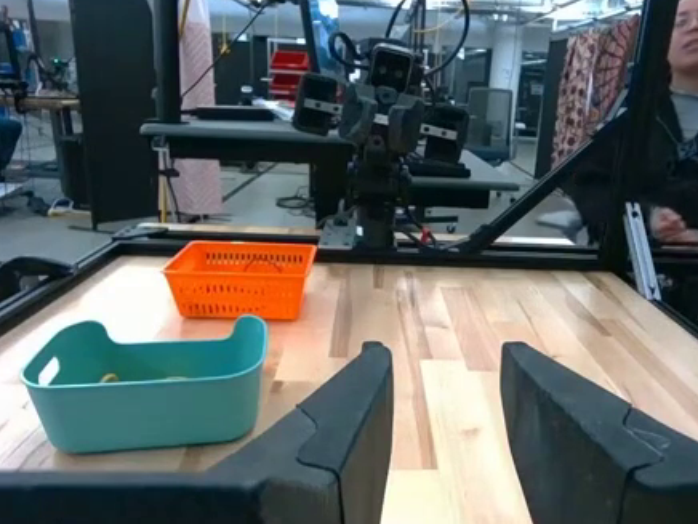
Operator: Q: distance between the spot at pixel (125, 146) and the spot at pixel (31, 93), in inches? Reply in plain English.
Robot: The vector from the spot at pixel (125, 146) to the spot at pixel (31, 93) has a length of 45.4in.
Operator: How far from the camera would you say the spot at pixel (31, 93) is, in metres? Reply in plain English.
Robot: The range from the camera to the spot at pixel (31, 93) is 4.220m.
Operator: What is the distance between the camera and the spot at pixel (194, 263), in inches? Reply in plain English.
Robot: In camera coordinates, the spot at pixel (194, 263) has a depth of 25.0in.
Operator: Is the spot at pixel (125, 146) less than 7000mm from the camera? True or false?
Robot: True
